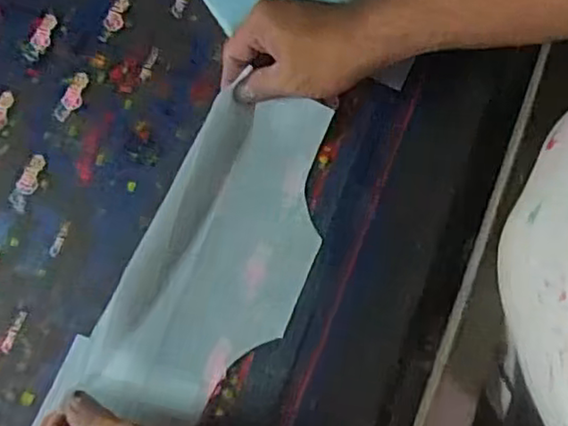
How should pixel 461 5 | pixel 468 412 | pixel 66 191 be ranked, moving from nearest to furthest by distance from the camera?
pixel 461 5, pixel 468 412, pixel 66 191

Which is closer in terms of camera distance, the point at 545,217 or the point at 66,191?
the point at 545,217

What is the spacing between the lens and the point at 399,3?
1.381 feet

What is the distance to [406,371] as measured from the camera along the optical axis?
0.518 m

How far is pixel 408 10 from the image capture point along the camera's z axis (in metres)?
0.417

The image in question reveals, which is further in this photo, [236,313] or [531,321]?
[236,313]

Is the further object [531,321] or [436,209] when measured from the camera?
[436,209]

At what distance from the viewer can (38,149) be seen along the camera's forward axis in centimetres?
56.0

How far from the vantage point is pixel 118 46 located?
567 mm

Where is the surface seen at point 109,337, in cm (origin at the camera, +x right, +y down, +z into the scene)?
(-12.4, 8.8, 50.2)

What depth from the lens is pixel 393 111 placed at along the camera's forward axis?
536 mm

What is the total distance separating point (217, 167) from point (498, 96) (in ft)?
0.800

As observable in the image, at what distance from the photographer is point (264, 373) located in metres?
0.516

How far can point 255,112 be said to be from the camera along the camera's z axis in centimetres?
51.8

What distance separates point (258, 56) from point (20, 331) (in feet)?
0.924

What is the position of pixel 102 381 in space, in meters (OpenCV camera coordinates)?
(-0.128, 0.119, 0.502)

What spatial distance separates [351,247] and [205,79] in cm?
18.8

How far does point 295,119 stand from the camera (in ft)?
1.719

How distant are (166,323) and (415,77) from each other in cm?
27.9

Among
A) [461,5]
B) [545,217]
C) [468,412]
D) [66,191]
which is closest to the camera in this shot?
[545,217]

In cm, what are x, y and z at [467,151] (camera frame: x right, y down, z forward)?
(15.9, -5.3, 54.0)

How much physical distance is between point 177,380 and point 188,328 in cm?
3.8

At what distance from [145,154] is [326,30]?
19.6 cm
